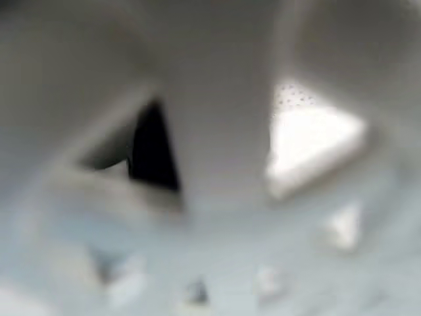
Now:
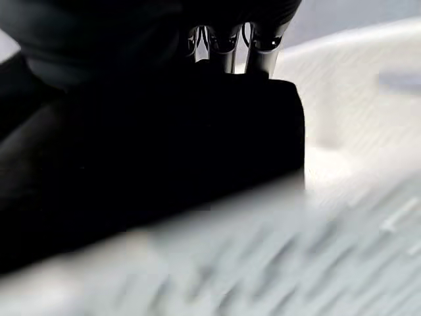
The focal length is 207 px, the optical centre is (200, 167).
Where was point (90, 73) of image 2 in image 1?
on the gripper
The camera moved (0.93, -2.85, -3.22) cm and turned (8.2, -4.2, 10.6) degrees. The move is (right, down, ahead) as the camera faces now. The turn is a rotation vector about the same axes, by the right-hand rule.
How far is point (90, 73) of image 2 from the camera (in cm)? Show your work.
Same point in image 1: it moves with the camera, so can't triangulate
Depth ≈ 4.8 cm
